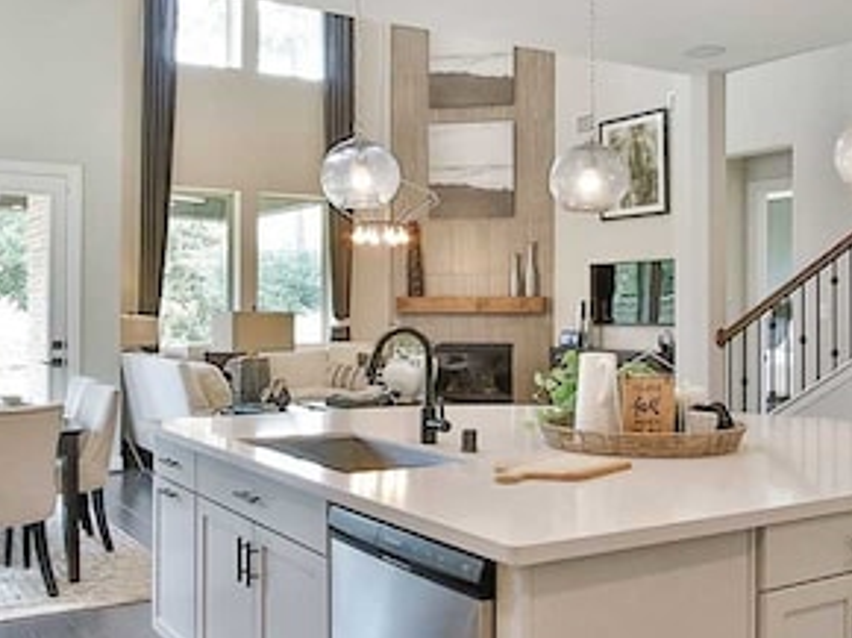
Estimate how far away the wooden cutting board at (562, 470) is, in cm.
252.7
